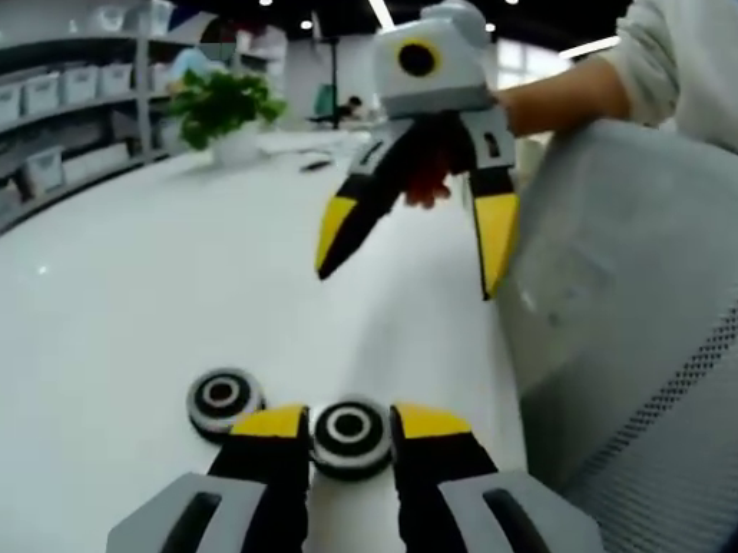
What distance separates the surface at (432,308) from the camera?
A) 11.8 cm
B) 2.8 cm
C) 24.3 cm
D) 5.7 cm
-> C
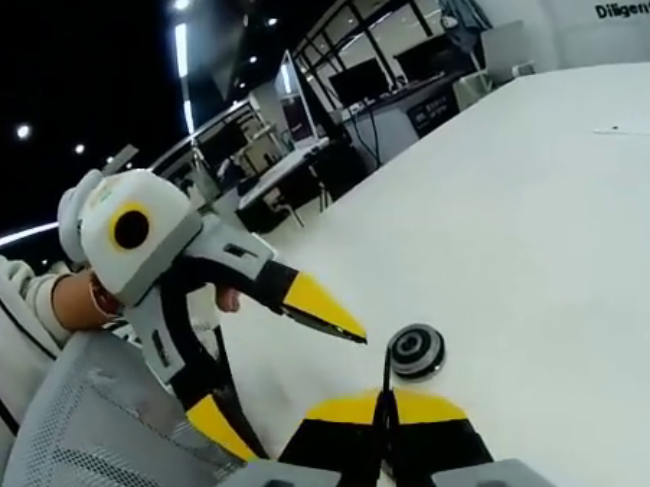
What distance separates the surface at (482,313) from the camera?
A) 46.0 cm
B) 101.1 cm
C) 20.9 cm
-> C
